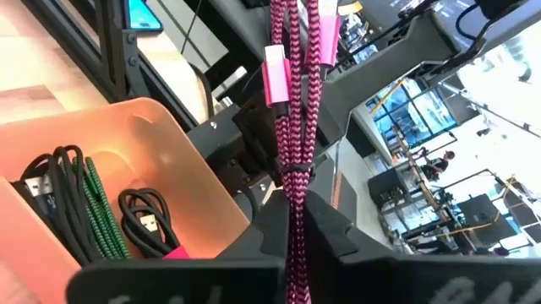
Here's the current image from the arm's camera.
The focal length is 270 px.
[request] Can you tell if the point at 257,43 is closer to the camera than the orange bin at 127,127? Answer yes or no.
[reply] no
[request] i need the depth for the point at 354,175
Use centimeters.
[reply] 445.2 centimeters
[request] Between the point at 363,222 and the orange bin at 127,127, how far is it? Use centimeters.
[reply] 373.7 centimeters
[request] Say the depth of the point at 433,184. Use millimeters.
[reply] 4628 millimeters
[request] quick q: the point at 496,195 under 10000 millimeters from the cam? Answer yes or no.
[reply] yes
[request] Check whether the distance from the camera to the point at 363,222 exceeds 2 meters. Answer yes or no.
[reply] yes
